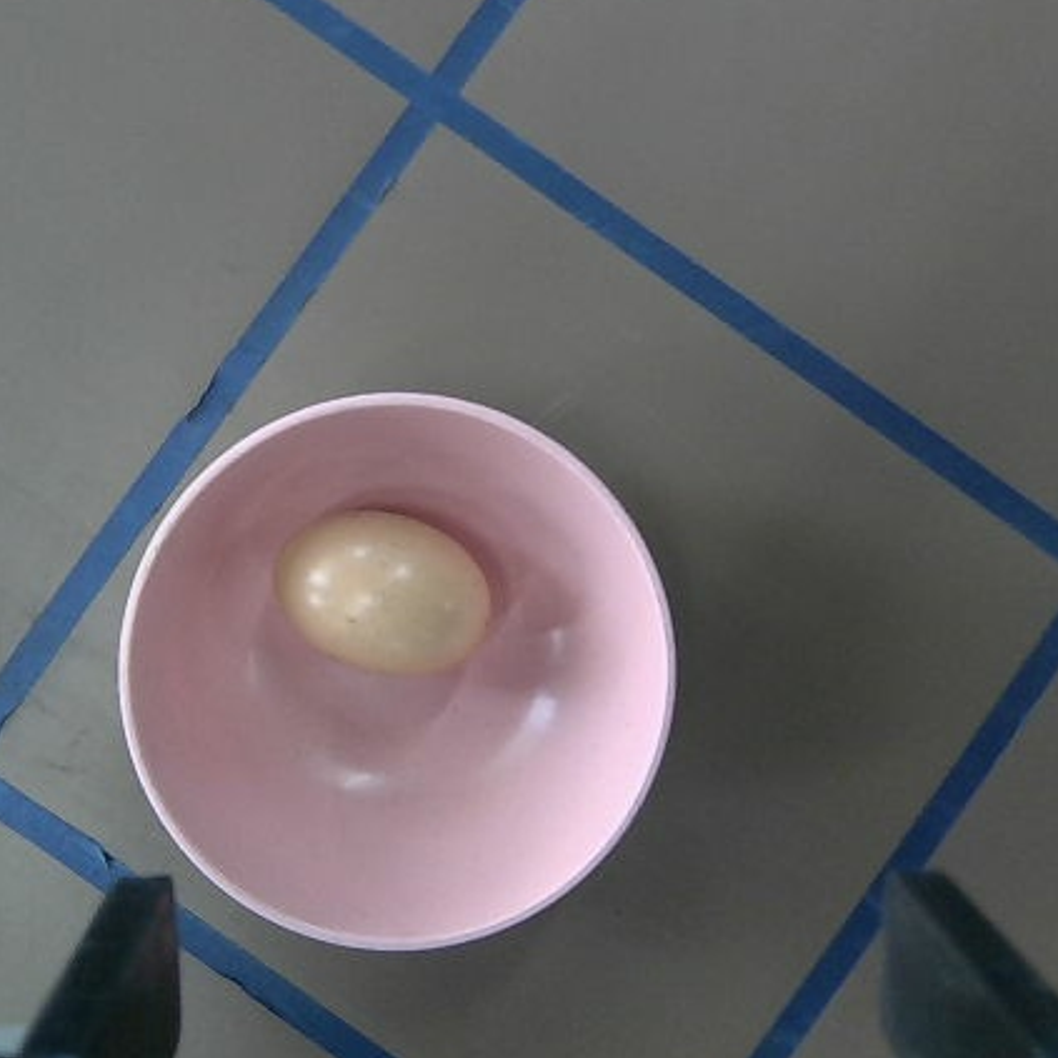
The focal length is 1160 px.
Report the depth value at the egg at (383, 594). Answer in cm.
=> Somewhere near 31 cm.
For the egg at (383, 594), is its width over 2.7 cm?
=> yes
